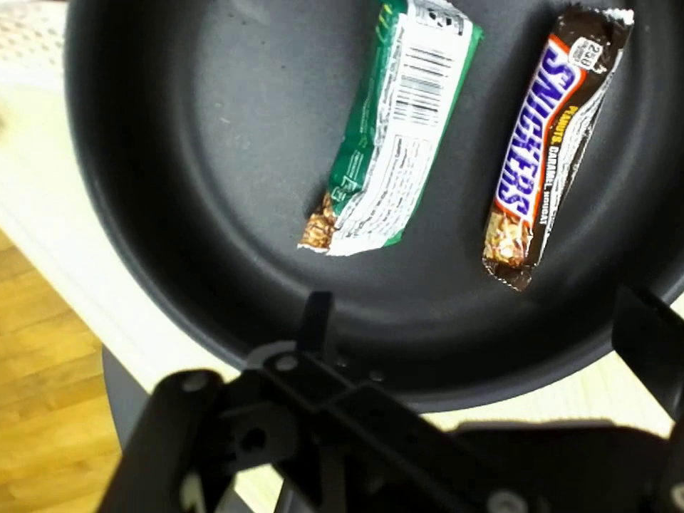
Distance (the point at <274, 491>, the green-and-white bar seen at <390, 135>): 30.0 cm
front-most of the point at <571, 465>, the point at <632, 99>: the point at <571, 465>
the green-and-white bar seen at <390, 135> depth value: 22.8 cm
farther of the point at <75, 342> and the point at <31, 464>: the point at <31, 464>
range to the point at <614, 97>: 25.0 cm
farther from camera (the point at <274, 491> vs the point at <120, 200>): the point at <274, 491>
